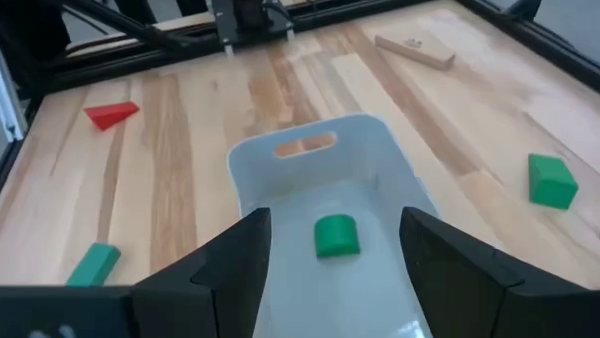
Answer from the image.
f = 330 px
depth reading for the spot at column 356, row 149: 304 mm
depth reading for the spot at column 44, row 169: 410 mm
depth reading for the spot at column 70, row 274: 305 mm
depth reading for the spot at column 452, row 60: 450 mm
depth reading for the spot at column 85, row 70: 531 mm
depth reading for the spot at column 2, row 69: 451 mm
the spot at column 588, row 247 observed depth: 260 mm
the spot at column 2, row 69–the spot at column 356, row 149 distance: 505 mm
